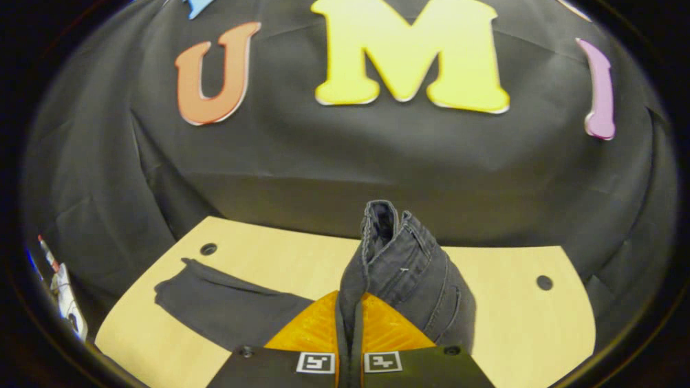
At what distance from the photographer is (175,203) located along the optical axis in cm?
65.7

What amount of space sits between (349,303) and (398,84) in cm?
39.7

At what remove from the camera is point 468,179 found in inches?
15.67

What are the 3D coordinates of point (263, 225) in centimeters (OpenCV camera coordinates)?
(-23.6, 10.2, 60.4)

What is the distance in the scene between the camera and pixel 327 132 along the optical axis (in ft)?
1.41

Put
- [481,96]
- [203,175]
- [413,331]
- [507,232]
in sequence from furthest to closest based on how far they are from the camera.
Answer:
[203,175] > [507,232] > [481,96] > [413,331]

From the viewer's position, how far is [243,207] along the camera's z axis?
585mm

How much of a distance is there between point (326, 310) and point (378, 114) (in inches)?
14.97

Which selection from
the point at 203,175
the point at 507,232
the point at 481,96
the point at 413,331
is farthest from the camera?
the point at 203,175

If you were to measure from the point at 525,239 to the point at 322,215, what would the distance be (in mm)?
544

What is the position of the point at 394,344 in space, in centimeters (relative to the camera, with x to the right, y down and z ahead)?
(2.1, 7.3, 7.3)

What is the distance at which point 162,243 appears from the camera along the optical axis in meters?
0.61

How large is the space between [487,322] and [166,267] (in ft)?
2.50

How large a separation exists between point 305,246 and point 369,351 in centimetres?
46.9

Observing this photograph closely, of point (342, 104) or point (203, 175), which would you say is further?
point (203, 175)

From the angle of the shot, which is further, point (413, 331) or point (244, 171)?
point (244, 171)

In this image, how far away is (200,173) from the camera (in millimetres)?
557

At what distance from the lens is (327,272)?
43.6 centimetres

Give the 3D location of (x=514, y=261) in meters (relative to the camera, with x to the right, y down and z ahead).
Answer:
(0.417, 0.184, 0.397)

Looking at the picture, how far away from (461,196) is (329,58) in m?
0.42

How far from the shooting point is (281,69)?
0.39m

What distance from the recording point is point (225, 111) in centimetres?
45.7
